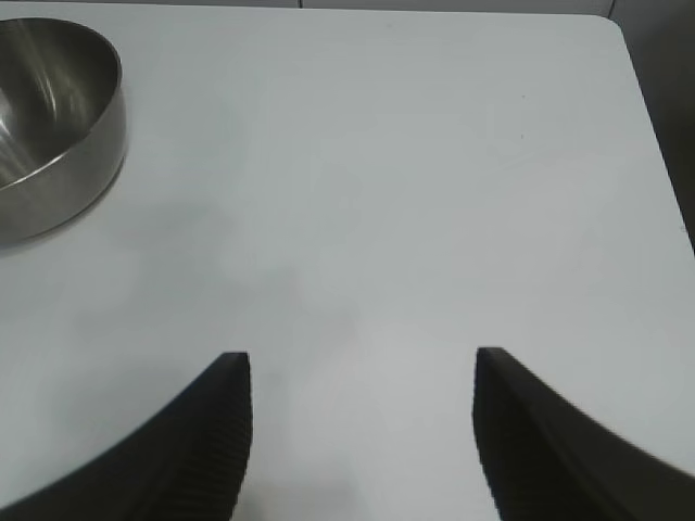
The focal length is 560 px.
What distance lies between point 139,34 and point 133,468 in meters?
0.62

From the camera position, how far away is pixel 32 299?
38.1cm

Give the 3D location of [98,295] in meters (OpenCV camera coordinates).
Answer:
(-0.172, 0.032, 0.383)

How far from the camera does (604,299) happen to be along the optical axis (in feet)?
1.24

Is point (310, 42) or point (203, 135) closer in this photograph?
point (203, 135)

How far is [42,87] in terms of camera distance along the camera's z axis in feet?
1.59

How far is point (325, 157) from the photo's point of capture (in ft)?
1.55

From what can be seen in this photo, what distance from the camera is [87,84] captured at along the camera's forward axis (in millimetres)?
473

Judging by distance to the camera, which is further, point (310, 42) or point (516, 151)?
point (310, 42)

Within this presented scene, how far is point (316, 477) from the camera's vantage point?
0.30 metres

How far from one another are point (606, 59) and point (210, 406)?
1.935 ft

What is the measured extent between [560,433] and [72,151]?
362 mm

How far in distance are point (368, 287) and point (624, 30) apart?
21.75 inches

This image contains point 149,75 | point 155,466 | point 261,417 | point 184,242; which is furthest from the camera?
point 149,75

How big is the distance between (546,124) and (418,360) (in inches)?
10.60

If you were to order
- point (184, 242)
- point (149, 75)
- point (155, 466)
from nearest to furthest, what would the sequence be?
point (155, 466)
point (184, 242)
point (149, 75)

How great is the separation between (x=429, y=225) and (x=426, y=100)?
0.521 ft

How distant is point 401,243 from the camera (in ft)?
1.35

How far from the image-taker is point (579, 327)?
0.36 meters

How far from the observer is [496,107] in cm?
51.5

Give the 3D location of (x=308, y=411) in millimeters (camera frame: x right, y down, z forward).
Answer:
(-25, 96, 328)

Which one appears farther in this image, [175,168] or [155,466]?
[175,168]

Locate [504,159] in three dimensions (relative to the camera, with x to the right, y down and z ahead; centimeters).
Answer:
(12.9, -7.5, 47.0)
